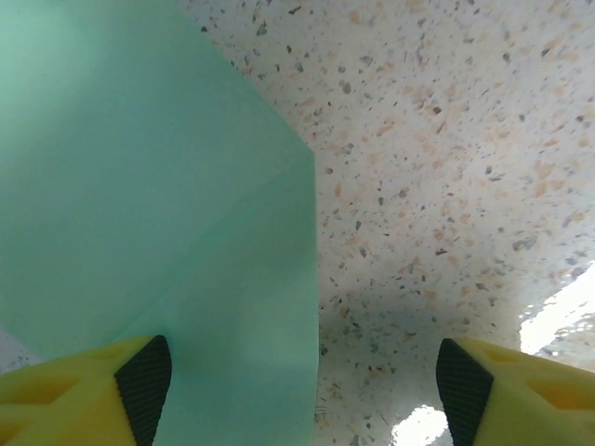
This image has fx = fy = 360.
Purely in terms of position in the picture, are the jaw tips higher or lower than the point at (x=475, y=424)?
Higher
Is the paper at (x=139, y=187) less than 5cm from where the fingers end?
No
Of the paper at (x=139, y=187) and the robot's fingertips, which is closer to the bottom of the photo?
The robot's fingertips
